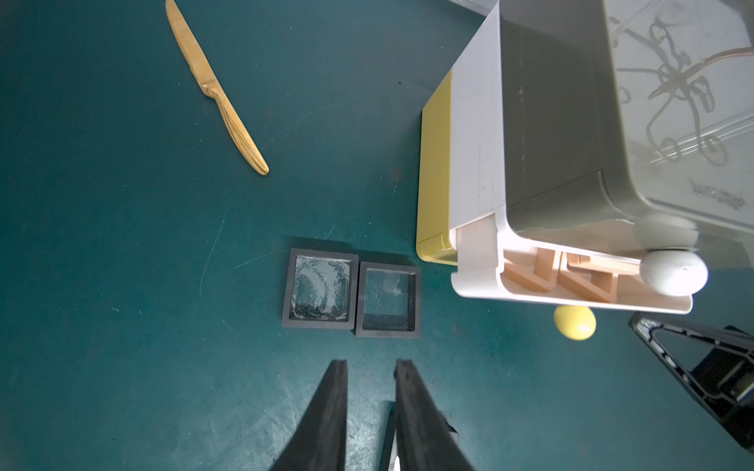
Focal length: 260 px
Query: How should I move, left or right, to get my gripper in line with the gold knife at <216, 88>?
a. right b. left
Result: b
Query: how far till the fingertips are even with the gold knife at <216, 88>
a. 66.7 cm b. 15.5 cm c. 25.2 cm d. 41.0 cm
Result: c
